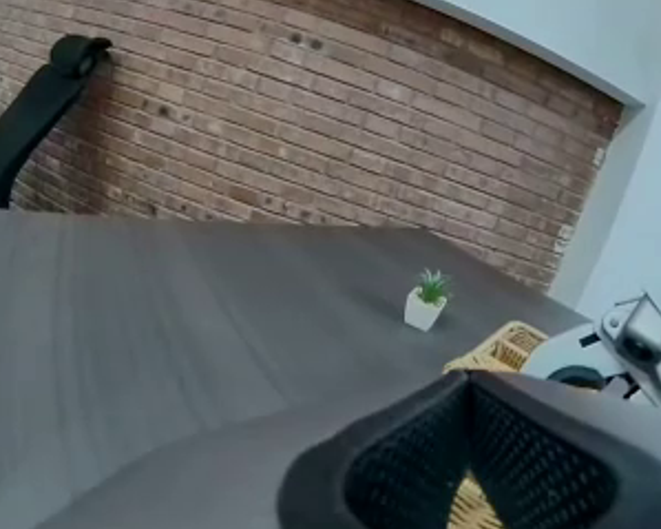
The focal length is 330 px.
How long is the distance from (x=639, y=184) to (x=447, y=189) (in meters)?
0.637

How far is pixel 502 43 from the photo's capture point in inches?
31.97

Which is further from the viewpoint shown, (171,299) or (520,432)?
(171,299)

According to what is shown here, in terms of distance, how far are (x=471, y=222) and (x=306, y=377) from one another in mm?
874

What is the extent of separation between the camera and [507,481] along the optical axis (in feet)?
0.266

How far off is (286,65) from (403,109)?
16.03 inches

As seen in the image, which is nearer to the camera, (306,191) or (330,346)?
(330,346)

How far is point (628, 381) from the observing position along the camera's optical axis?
0.137 meters

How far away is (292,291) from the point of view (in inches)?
21.17

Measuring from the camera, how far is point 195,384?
0.342 m

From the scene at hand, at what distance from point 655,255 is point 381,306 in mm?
980

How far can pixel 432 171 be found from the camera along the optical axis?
3.351 feet

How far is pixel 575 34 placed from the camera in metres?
0.636

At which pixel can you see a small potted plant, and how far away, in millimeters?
[427,297], 509 millimeters

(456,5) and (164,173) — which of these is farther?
(164,173)

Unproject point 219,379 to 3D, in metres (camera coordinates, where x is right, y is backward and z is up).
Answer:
(-0.114, -0.356, -0.115)

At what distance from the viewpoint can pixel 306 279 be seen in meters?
0.575

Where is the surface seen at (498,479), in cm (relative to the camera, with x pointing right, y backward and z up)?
(4.4, -8.5, -6.7)
